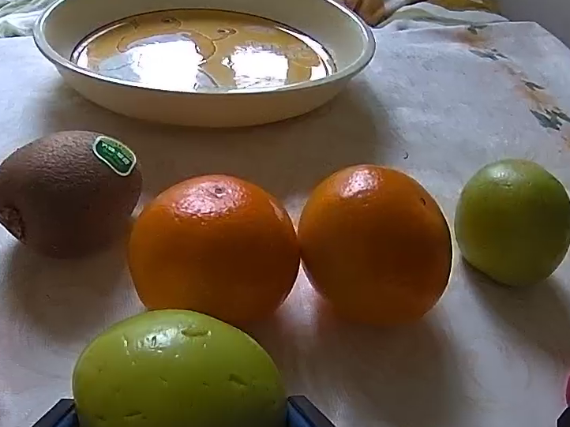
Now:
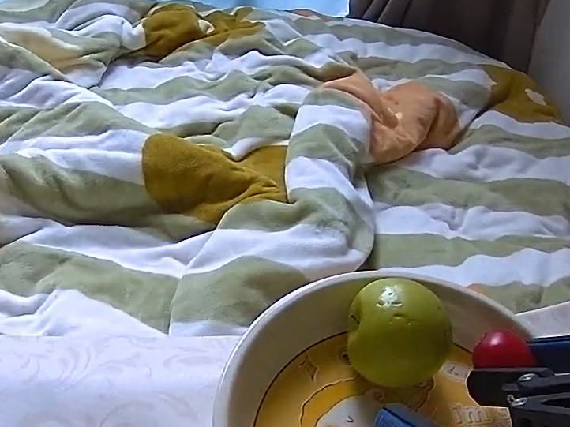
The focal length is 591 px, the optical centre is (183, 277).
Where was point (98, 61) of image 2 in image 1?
out of view
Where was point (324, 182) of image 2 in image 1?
hidden
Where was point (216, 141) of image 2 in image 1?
hidden
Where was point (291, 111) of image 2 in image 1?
out of view
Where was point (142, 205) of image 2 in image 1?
hidden
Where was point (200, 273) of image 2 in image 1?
hidden
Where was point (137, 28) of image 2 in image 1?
out of view
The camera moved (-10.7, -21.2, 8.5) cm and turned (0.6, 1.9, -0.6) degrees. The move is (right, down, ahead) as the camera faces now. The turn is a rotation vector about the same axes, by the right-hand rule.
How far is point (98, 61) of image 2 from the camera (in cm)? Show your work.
Same point in image 1: out of view, so can't triangulate
Estimated depth ≈ 88.9 cm
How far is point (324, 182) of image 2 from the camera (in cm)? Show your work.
Same point in image 1: hidden, so can't triangulate
Estimated depth ≈ 61.1 cm
